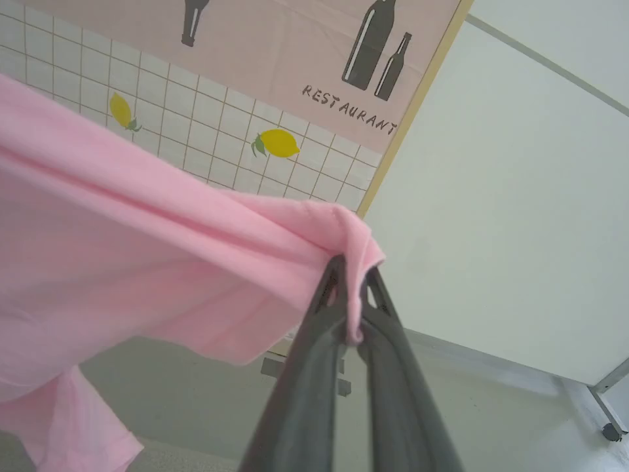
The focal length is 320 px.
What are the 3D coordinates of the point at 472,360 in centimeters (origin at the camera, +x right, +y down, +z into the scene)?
(57.9, 45.9, 114.3)

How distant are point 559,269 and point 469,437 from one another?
0.55 m

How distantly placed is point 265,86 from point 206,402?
2.235 feet

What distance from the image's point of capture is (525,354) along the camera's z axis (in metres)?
1.06

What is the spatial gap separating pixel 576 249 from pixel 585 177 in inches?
8.50

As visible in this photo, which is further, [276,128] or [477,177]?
[477,177]

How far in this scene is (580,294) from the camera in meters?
0.91

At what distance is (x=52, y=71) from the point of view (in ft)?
1.84

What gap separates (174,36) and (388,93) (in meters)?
0.36

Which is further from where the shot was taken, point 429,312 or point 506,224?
point 429,312

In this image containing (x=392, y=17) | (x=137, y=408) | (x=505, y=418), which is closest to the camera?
(x=392, y=17)

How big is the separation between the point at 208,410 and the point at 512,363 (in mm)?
1113

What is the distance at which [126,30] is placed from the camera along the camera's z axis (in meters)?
0.52

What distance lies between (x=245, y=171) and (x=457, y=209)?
53.6cm

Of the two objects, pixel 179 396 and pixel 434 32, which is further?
pixel 179 396

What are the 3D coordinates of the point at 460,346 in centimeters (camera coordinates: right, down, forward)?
(49.8, 37.6, 106.1)

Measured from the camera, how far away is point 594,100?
657 millimetres

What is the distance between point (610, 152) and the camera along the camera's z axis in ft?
2.32

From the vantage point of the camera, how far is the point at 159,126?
0.60 m

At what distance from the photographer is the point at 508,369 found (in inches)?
45.66

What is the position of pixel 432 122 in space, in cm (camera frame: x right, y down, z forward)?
(26.6, -25.7, 71.0)

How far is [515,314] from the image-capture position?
3.184 feet

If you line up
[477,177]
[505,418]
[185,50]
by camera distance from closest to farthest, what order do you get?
[185,50] → [477,177] → [505,418]
